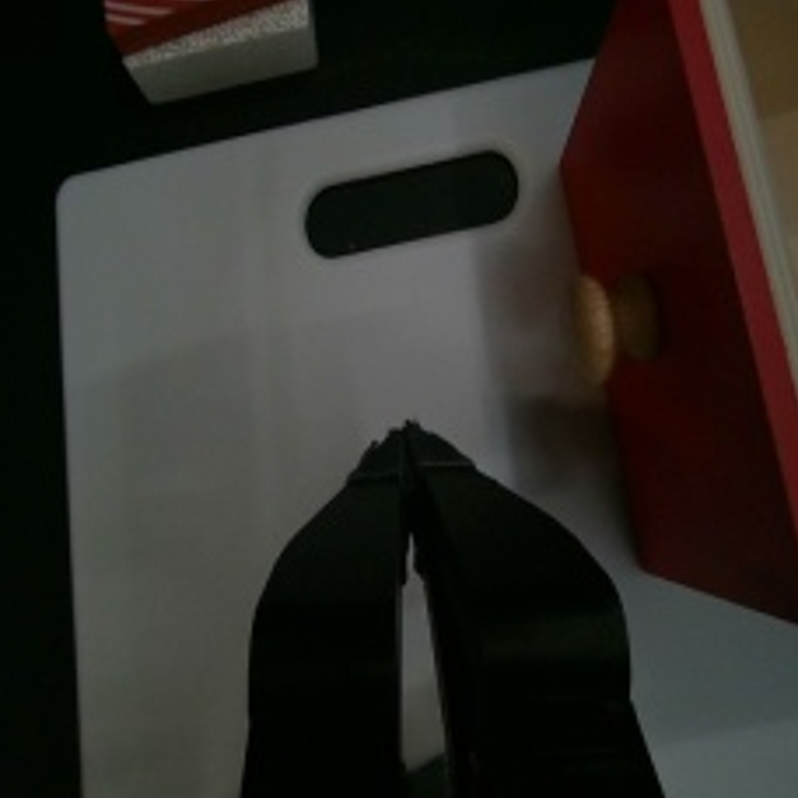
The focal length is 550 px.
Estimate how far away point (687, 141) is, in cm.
11.7
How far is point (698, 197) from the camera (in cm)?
11.6
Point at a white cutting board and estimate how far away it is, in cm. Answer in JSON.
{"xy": [225, 376], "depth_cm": 21.1}
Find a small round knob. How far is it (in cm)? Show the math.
Position in the image: (610, 323)
Edges: (575, 329), (656, 329)
Size in pixels = 656 - 575 = 81 px
Actual size: about 2.1 cm
Depth = focal length * actual size / size in pixels = 550 * 2.1 / 81 = 14.3 cm
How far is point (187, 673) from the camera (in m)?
0.196
